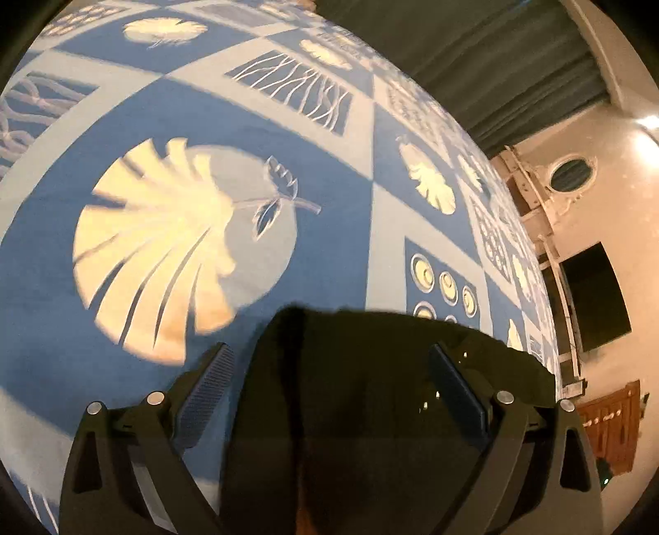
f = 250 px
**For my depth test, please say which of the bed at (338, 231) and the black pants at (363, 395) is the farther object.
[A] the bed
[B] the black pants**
A

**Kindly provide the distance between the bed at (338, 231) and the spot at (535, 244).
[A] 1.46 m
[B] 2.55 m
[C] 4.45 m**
B

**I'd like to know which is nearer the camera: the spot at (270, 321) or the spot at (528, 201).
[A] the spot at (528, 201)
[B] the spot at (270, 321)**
B

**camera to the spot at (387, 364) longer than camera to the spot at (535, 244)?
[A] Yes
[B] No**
B

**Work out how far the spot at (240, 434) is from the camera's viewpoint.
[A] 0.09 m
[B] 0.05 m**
A

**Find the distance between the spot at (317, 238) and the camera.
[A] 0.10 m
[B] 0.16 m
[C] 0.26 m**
B

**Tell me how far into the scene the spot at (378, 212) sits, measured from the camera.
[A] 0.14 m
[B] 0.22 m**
B

